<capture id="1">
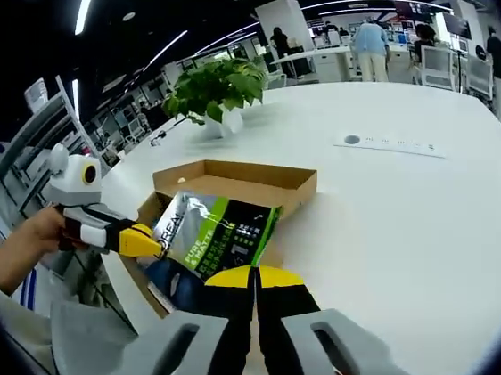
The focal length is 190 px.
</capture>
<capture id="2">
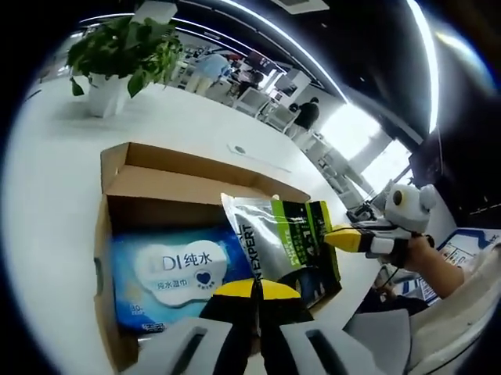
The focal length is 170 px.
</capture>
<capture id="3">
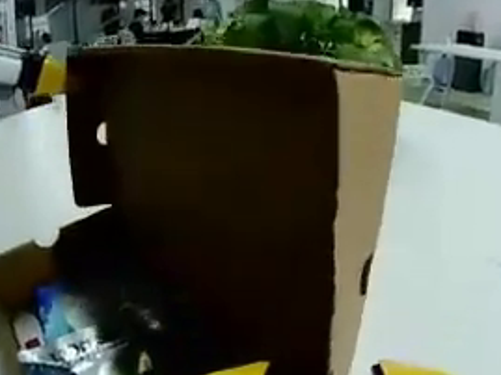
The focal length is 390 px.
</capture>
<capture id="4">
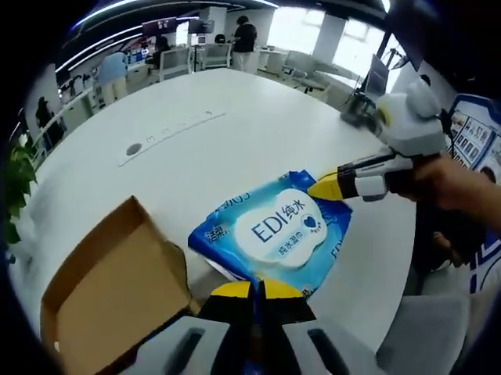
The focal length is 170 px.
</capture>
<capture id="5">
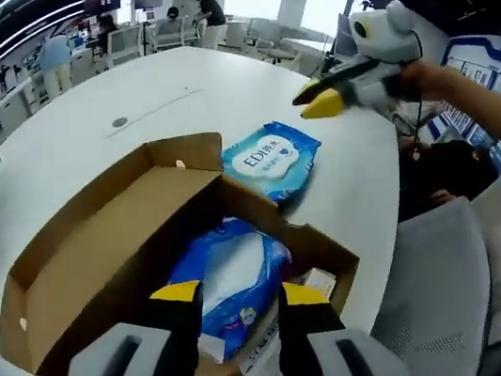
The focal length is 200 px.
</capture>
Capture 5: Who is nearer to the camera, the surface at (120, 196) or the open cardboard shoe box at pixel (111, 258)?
the open cardboard shoe box at pixel (111, 258)
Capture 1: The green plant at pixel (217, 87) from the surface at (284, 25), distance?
about 5.23 m
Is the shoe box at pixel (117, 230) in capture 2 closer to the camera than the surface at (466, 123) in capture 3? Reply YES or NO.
YES
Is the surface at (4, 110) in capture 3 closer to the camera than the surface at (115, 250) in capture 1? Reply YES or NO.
NO
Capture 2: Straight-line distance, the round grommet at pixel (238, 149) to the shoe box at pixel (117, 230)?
about 0.47 m
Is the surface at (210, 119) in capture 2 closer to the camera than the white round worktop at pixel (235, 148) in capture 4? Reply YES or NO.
NO
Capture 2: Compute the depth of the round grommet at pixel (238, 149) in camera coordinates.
about 0.54 m
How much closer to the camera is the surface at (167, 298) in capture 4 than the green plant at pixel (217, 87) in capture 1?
0.39 m
